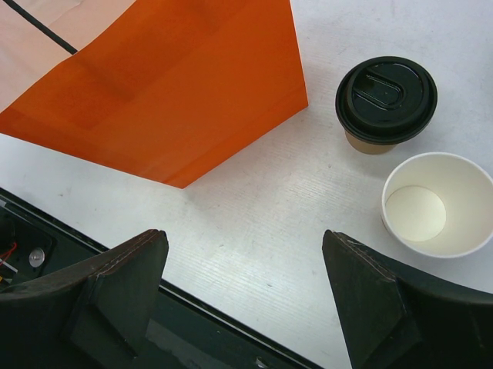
Judging by the camera image, is 'the gripper is not to the left of the black round plastic lid' true or false?

false

To get the black round plastic lid out of the picture by the shortest sideways route, do I slide it right or left?

right

